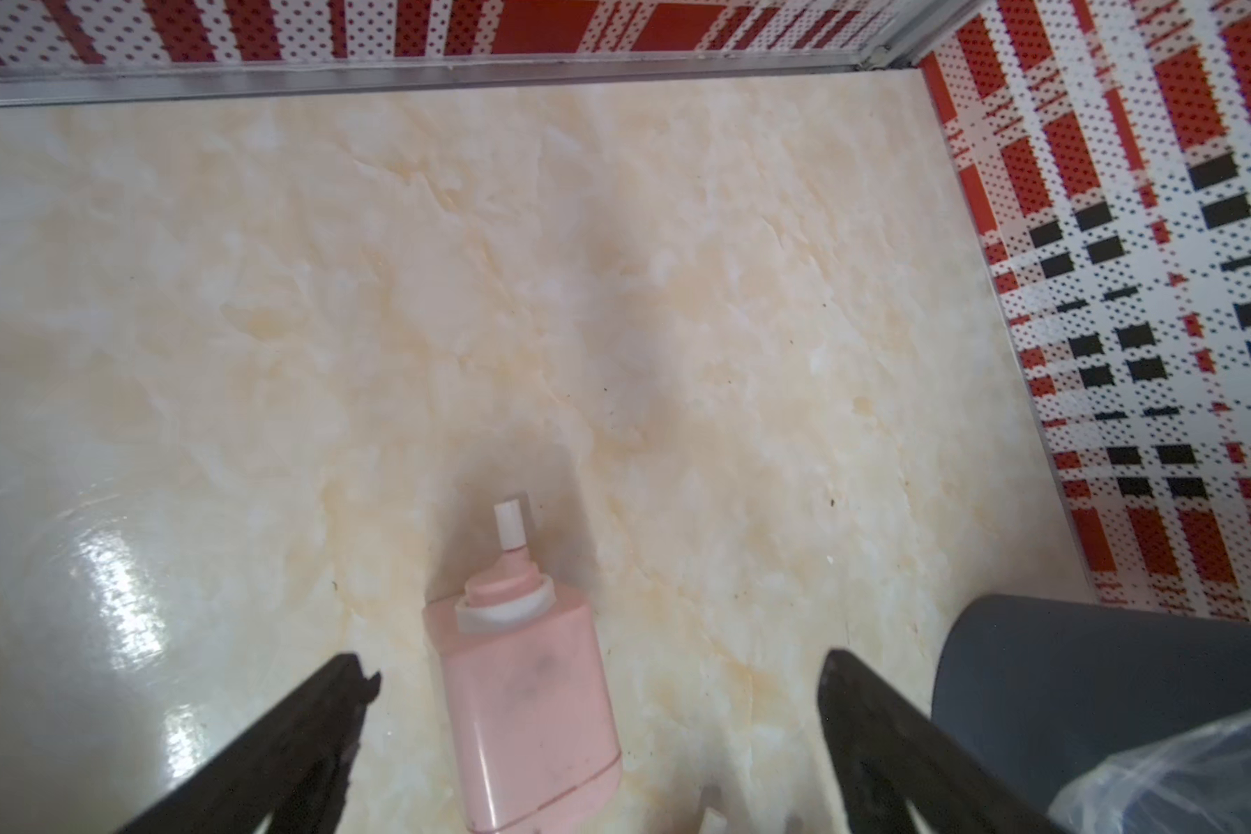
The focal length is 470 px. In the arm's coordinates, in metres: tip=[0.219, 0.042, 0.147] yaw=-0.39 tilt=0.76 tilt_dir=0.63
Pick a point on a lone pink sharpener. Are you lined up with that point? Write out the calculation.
Lone pink sharpener: pixel (528, 707)
Going straight down, the gripper lands at: (497, 605)
Offset right in the picture ≈ 0.008 m
Offset up in the picture ≈ -0.028 m
Picture right, in the arm's axes = (cos(yaw), sin(yaw)) = (cos(-0.39), sin(-0.39)) = (0.925, -0.380)
Picture up, in the arm's axes = (-sin(yaw), cos(yaw)) = (0.380, 0.925)
Move = offset right × picture right + offset up × picture up = 0.008 × (0.925, -0.380) + (-0.028) × (0.380, 0.925) = (-0.003, -0.029) m
Target = tip + move = (0.219, 0.042) + (-0.003, -0.029) = (0.216, 0.013) m
Distance to move = √((-0.003)² + (-0.029)²) = 0.029 m
Lined up (within 0.02 m)? 0.029 ≥ 0.02, so no
